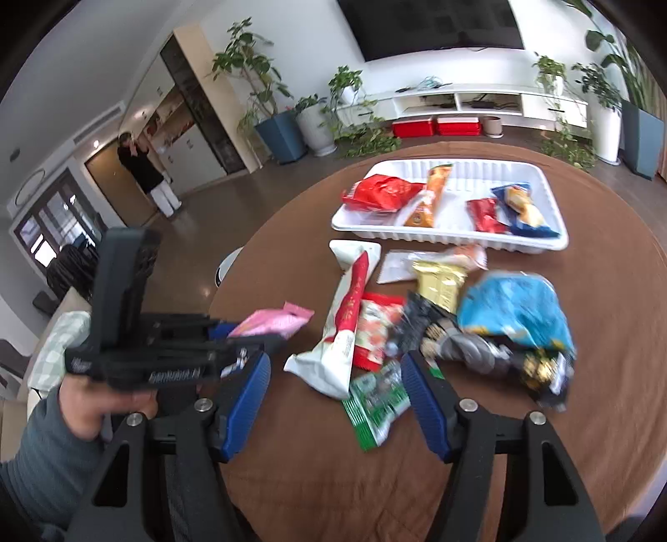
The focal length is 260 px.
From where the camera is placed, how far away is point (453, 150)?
416 millimetres

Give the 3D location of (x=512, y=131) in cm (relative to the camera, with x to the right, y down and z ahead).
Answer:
(149.8, -131.9, 143.7)

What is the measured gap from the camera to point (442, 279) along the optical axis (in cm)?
21.2

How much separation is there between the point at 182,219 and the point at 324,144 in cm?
209.6

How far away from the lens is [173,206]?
10.647 feet

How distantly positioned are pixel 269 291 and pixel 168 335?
0.523 ft

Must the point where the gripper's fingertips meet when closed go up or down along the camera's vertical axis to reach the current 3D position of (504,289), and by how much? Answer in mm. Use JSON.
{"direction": "up", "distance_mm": 36}

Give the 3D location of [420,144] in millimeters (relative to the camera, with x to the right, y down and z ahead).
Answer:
(697, -1165, 1725)

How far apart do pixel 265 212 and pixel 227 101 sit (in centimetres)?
189.0

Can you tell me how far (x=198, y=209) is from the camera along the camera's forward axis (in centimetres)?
286.3

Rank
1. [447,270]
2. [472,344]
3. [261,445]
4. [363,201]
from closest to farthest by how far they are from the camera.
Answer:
1. [472,344]
2. [261,445]
3. [447,270]
4. [363,201]

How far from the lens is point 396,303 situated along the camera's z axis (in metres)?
0.231

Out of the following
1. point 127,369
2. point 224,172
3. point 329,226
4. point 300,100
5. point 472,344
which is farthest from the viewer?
point 224,172

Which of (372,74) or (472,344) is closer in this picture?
(472,344)

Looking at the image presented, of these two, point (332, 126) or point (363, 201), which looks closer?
point (363, 201)

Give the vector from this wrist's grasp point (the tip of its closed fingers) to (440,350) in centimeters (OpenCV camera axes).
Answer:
(6.9, 0.4, 2.5)

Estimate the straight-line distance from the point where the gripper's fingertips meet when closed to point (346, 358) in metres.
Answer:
0.048

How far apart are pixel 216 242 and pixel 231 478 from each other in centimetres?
199.2

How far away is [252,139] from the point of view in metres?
2.663

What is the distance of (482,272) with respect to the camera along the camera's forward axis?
0.730 ft

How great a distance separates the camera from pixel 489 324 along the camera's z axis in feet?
0.469

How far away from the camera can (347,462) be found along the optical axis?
157 mm

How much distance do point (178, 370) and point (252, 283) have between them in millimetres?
241

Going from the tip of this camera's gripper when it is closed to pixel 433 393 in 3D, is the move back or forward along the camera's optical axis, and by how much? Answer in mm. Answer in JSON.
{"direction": "back", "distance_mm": 49}

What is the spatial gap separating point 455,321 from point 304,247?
0.828ft

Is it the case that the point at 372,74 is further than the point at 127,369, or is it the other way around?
the point at 372,74

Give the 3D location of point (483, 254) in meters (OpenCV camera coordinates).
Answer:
(0.150, -0.035, 0.221)
